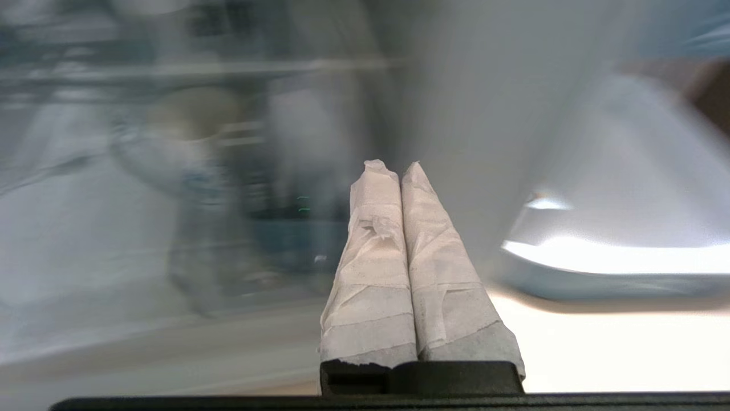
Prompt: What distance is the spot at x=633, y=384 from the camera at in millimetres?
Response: 334

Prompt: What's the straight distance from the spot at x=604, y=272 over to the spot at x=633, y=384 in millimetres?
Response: 102

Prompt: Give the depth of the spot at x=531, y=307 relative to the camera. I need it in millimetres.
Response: 379

